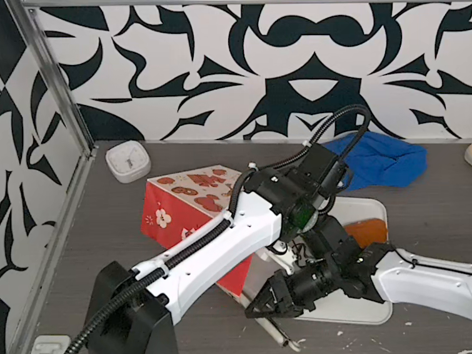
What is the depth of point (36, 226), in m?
1.06
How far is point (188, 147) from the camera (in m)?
1.21
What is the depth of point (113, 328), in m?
0.50
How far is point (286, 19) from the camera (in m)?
1.02
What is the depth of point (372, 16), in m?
1.02
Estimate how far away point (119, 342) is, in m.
0.49
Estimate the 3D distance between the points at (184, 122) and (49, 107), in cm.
31.4
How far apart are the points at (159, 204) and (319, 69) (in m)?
0.49
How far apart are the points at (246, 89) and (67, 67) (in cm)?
41.7
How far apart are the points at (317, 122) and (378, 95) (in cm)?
16.7
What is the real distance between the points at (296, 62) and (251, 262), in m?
0.52
